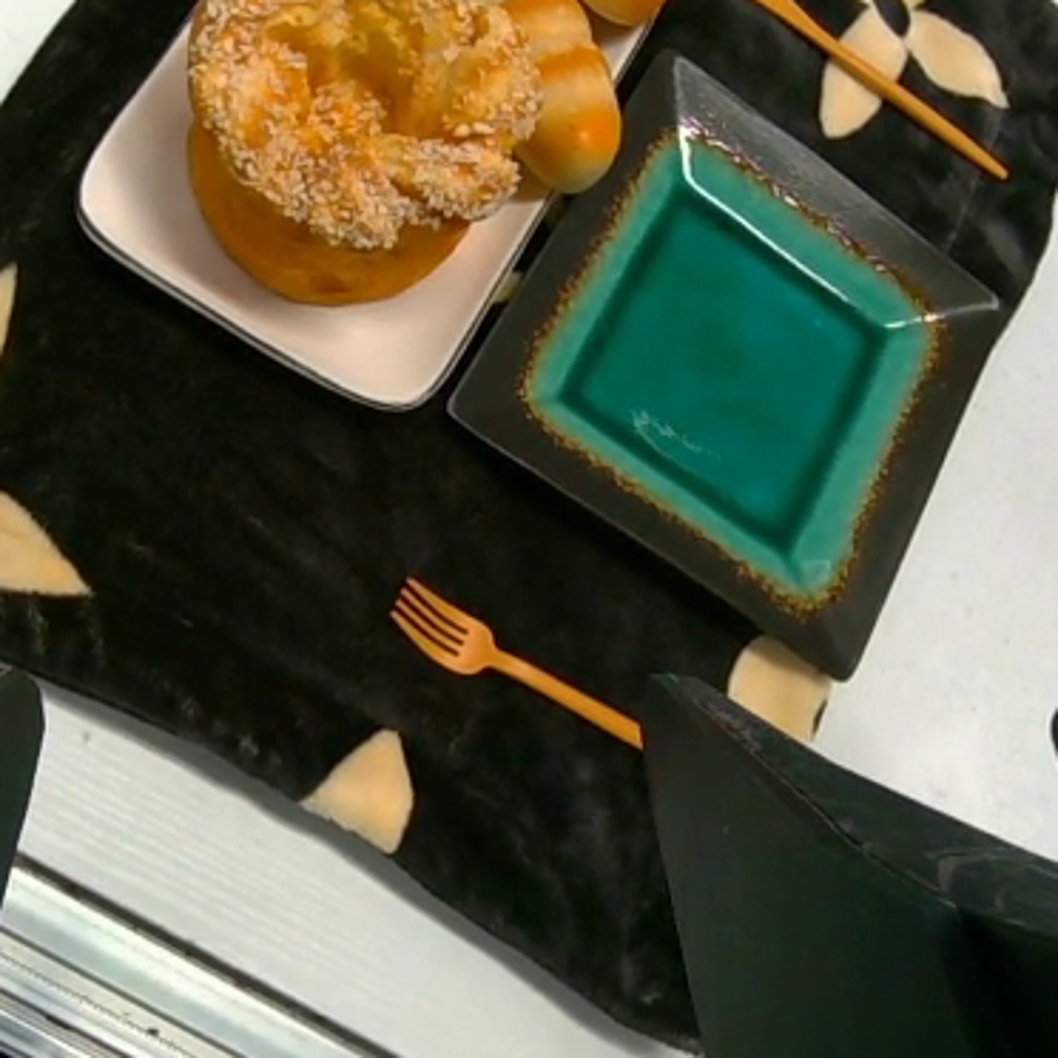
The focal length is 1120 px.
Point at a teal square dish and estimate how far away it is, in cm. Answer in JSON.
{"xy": [729, 359], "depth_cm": 49.1}
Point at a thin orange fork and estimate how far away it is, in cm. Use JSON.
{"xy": [439, 629], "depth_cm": 43.5}
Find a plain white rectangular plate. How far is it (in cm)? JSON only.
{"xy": [393, 348], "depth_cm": 43.6}
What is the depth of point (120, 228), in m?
0.411
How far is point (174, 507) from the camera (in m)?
0.415
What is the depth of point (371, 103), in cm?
39.9
